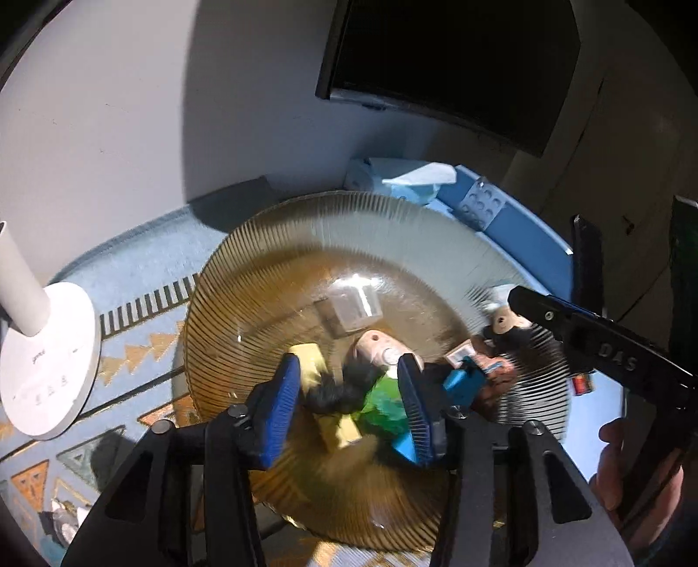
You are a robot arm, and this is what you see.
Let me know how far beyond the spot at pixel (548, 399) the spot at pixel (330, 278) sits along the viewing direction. 9.3 cm
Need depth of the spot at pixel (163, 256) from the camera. 22.3 cm
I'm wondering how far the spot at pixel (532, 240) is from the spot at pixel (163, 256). 50.2 cm
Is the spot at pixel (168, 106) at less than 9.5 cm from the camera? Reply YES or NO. NO
